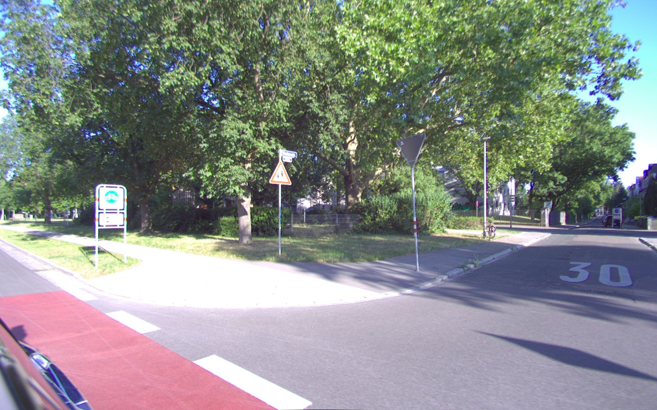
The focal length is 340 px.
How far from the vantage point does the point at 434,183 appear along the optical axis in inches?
849

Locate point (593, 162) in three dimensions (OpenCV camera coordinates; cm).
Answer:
(3221, -477, 4076)

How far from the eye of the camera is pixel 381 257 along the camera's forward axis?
419 inches

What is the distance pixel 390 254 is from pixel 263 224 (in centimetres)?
776

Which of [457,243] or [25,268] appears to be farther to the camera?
[457,243]

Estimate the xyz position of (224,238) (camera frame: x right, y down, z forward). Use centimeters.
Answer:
(-453, 157, 1569)

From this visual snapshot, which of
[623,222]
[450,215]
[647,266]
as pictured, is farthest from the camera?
[623,222]

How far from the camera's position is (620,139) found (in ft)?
126

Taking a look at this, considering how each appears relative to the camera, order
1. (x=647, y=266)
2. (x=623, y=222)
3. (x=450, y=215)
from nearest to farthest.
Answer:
(x=647, y=266) → (x=450, y=215) → (x=623, y=222)

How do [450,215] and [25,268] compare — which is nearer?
[25,268]

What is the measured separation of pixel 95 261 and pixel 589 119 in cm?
5284

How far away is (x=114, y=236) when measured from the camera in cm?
1998

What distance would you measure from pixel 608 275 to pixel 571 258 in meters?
3.89

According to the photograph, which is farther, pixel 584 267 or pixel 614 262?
pixel 614 262

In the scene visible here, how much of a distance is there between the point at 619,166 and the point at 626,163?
873 mm

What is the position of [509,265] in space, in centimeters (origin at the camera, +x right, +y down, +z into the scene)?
(545, 176, 1003)

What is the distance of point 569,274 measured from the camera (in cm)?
846

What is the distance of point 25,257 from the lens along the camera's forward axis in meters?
12.8

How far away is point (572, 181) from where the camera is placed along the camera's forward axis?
42.3 meters

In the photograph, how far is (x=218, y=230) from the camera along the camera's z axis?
17768 mm

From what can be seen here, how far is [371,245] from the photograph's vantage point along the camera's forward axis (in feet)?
41.9

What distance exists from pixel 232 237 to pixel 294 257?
7347mm

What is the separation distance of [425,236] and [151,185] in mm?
16706
